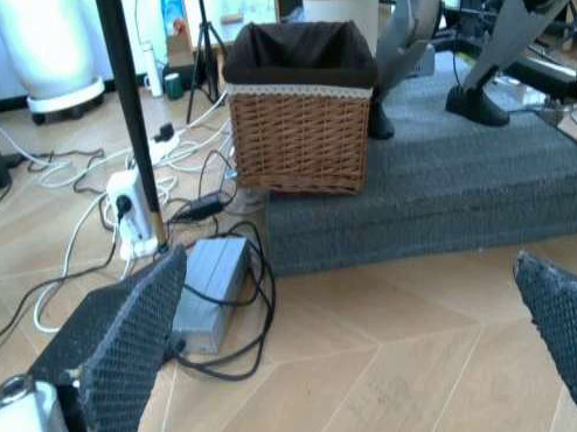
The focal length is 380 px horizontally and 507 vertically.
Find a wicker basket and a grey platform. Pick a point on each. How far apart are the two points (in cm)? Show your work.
Wicker basket: pixel (300, 134), depth ≈ 82.4 cm
Grey platform: pixel (456, 183), depth ≈ 87.2 cm
Gap across the image ≈ 36.5 cm
Depth gap = 87.2 - 82.4 = 4.8 cm
Distance = √(gap across the image² + depth gap²) = √(36.5² + 4.8²) = 36.8 cm
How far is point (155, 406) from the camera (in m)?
0.68
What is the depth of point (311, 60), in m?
1.13
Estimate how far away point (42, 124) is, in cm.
210.0
